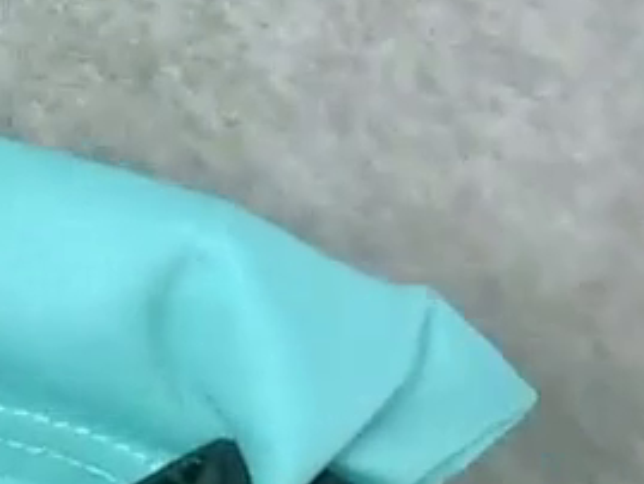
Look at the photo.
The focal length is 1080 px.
line length the surface at (x=257, y=118) to the surface at (x=242, y=147): 0.3 inches
depth of the surface at (x=551, y=410): 11.4 inches
the surface at (x=520, y=104) depth estimate: 11.7 inches
distance from camera to the surface at (x=242, y=147): 10.8 inches
the surface at (x=257, y=118) observed depth: 10.9 inches
the surface at (x=281, y=32) observed depth: 11.0 inches
the surface at (x=618, y=154) camera depth: 11.9 inches
